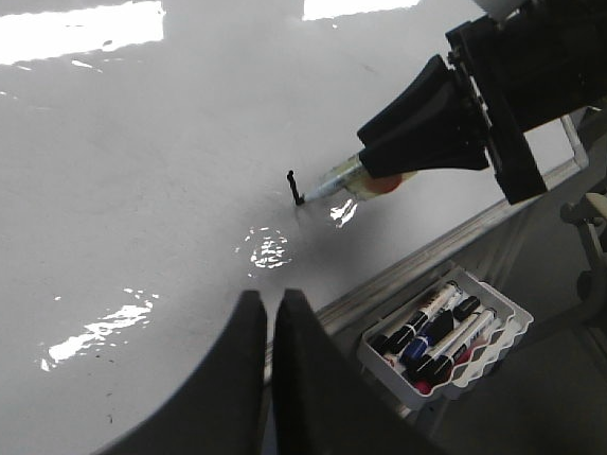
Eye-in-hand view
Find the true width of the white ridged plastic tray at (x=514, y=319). 11.8cm
